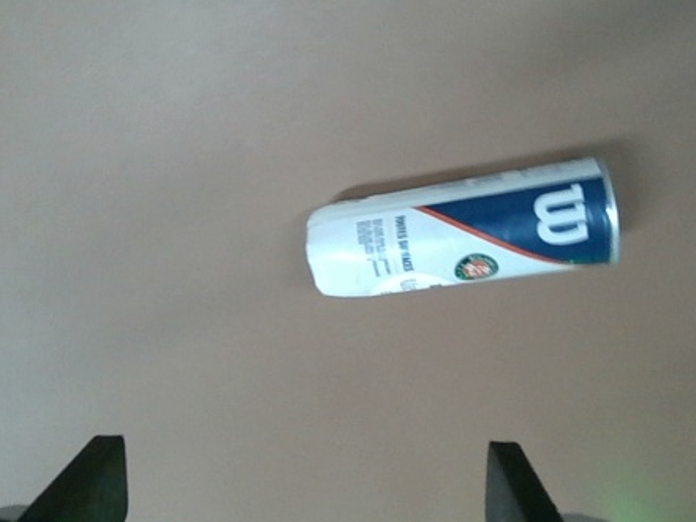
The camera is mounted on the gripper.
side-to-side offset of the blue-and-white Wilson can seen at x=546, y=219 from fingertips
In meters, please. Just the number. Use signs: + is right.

0.14

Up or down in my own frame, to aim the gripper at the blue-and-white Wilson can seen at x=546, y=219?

up

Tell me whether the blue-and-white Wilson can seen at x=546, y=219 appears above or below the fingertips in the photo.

above

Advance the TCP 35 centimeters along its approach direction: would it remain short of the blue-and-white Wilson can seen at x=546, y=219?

no

